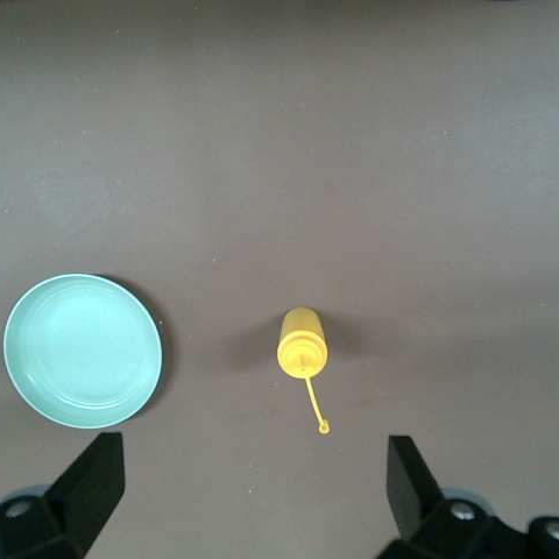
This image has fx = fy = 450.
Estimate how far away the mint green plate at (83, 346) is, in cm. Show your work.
Actual span ~ 19.9 cm
Edges: (4, 351), (162, 351)
Apparent span = 162 - 4 = 158 px
Distance = focal length * actual span / apparent span = 450 * 19.9 / 158 = 56.7 cm
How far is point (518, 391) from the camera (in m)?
0.573
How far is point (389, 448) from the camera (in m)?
0.146
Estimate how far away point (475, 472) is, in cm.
59.0
